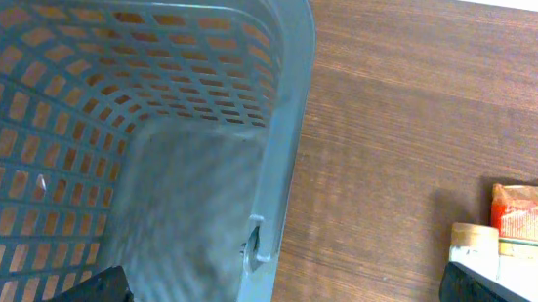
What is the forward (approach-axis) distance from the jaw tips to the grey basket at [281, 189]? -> 55 mm
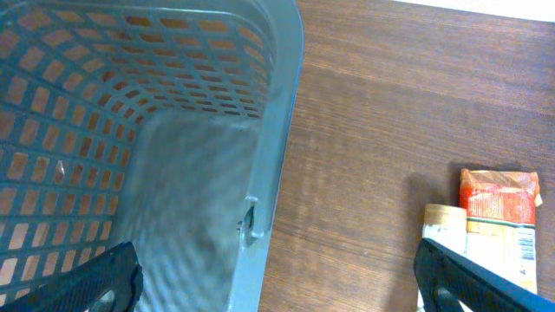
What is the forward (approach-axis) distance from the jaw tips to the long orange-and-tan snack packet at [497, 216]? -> 216 mm
